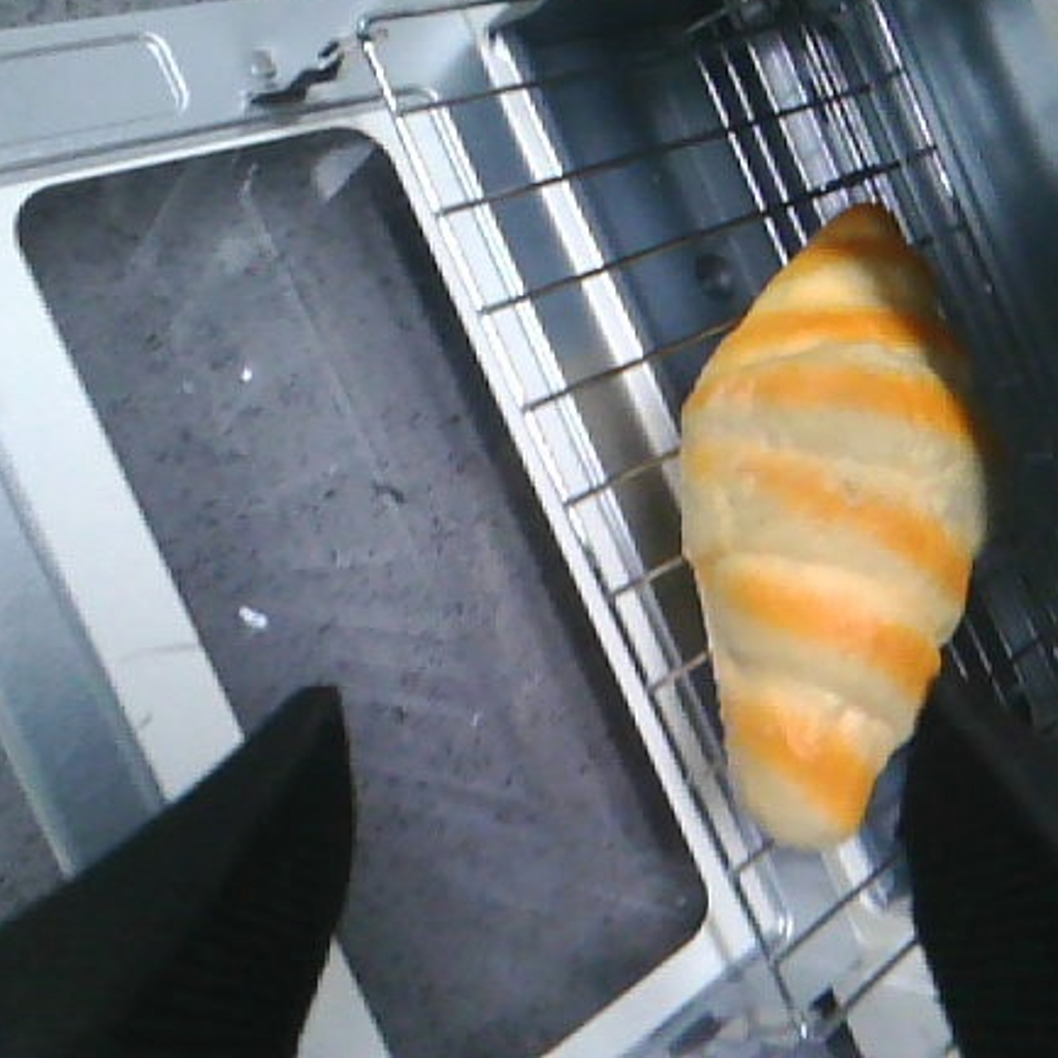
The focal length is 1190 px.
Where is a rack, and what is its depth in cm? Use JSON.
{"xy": [807, 91], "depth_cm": 38.7}
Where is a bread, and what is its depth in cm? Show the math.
Pixel: (829, 448)
Edges: (794, 258), (876, 775)
Size in pixels = sqrt((876 - 794)**2 + (775 - 258)**2) = 523 px
Real size ~ 12.3 cm
Distance = focal length * real size / size in pixels = 1190 * 12.3 / 523 = 28.0 cm
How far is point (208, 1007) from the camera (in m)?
0.077
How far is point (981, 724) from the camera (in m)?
0.102
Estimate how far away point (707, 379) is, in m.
0.276
